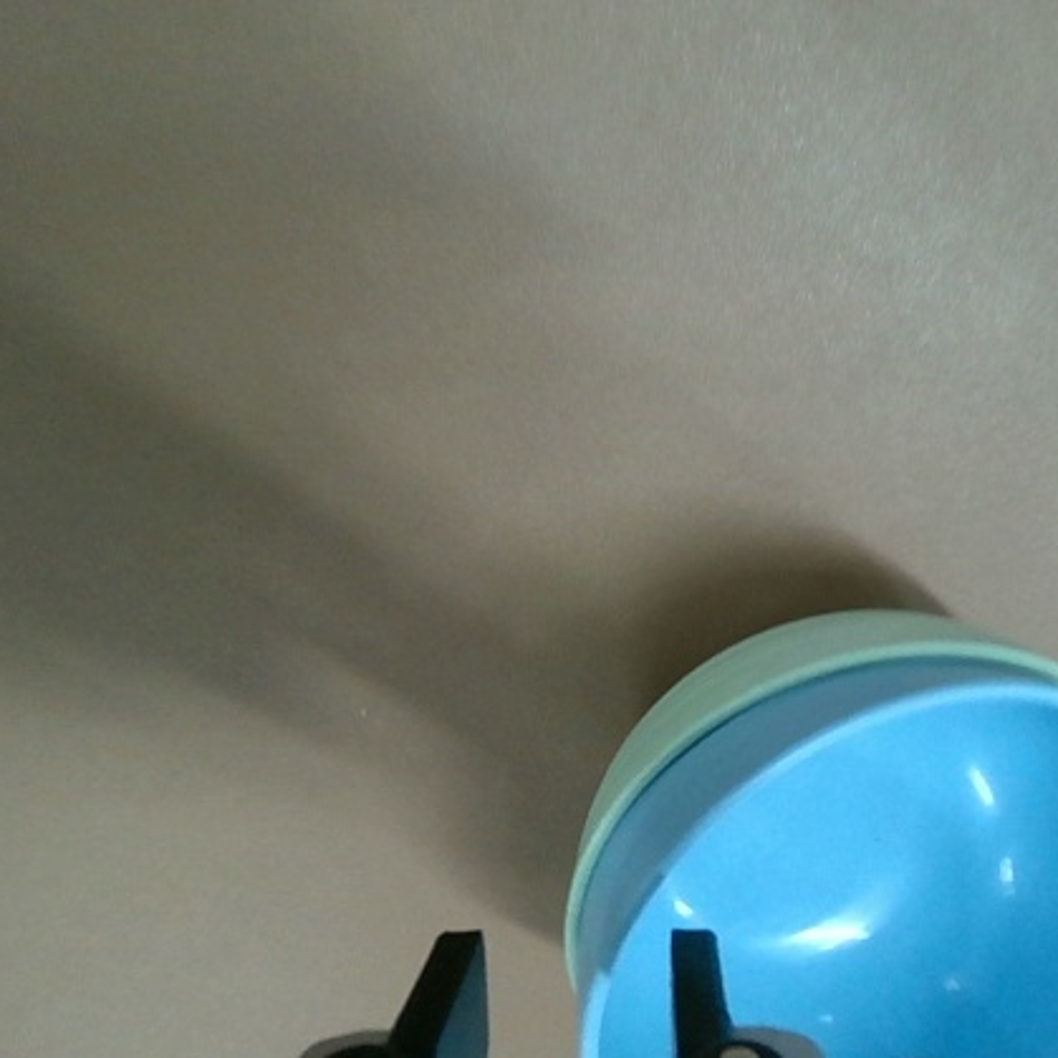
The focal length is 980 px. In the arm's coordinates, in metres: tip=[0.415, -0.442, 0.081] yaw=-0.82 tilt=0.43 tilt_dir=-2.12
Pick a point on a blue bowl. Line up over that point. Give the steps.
Blue bowl: at (925, 852)
Going straight down, the gripper lands at: (550, 697)
Offset right in the picture ~ 0.093 m
Offset up in the picture ~ -0.043 m
Picture right, in the arm's axes = (cos(yaw), sin(yaw)) = (cos(-0.82), sin(-0.82)) = (0.682, -0.731)
Picture up, in the arm's axes = (-sin(yaw), cos(yaw)) = (0.731, 0.682)
Move = offset right * picture right + offset up * picture up = 0.093 * (0.682, -0.731) + (-0.043) * (0.731, 0.682) = (0.032, -0.097) m
New position = tip + move = (0.415, -0.442) + (0.032, -0.097) = (0.447, -0.539) m
Distance to move = sqrt(0.032**2 + (-0.097)**2) = 0.102 m
Lined up before the move (within 0.02 m)? 0.102 >= 0.02, so no
